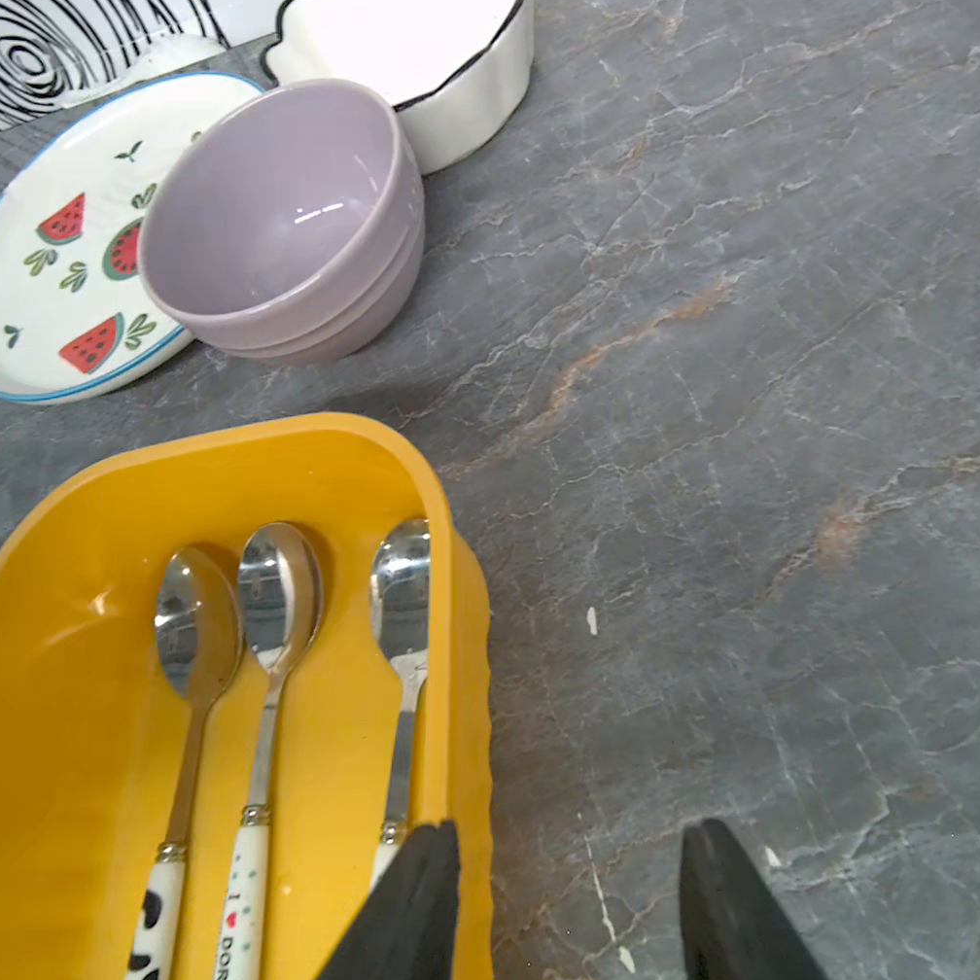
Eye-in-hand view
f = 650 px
For alignment with the plate located at (x=56, y=324), the direction of travel is left.
For alignment with the steel spoon located at (x=199, y=627), the direction of travel is left.
For alignment with the white bowl located at (x=413, y=16), the direction of travel is left.
For the fingertips to be even with the white bowl located at (x=413, y=16), the arm must advance 369 mm.
In camera coordinates, the steel spoon located at (x=199, y=627) has a depth of 235 mm.
